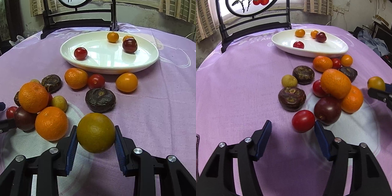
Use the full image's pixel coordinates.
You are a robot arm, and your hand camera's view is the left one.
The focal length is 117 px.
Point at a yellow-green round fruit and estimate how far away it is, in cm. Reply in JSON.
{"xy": [95, 132], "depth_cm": 9.6}
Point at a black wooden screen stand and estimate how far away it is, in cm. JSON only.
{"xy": [76, 21], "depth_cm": 45.3}
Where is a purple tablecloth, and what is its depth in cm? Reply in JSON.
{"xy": [181, 103], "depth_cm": 17.5}
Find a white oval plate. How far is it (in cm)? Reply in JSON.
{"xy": [148, 63], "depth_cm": 20.2}
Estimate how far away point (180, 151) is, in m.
0.120
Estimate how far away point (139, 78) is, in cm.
22.8
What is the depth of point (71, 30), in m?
0.485
